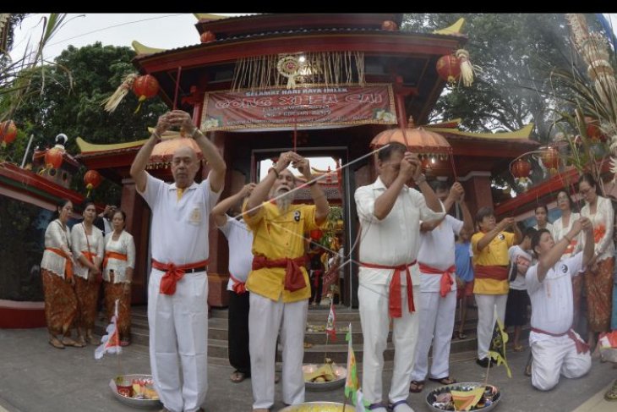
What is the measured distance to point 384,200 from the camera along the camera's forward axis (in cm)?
268

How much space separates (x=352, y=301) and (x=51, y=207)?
16.0ft

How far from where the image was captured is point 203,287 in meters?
3.07

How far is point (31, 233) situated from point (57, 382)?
340 centimetres

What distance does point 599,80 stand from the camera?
3.01m

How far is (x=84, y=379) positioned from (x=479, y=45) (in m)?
10.2

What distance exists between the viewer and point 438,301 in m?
3.85

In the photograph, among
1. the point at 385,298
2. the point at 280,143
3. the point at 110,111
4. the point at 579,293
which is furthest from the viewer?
the point at 280,143

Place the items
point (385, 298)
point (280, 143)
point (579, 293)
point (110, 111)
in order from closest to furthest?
point (385, 298)
point (579, 293)
point (110, 111)
point (280, 143)

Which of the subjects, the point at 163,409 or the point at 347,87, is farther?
the point at 347,87

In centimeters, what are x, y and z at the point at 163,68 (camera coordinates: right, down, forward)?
(-230, -218, 681)

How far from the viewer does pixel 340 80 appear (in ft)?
22.4

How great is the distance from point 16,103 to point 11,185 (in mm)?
3888

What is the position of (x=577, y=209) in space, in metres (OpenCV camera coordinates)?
(2.75, 0.03, 4.39)

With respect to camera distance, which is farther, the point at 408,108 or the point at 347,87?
the point at 408,108

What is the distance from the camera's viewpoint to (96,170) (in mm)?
8227

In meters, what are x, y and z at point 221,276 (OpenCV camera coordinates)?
(-1.35, 1.09, 6.69)

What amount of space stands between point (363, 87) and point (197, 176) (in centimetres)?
304

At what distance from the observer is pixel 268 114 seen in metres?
6.45

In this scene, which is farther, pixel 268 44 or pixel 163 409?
pixel 268 44

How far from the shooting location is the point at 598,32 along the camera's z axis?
309 cm

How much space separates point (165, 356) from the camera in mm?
3014

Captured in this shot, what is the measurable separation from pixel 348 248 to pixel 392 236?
4.16 metres
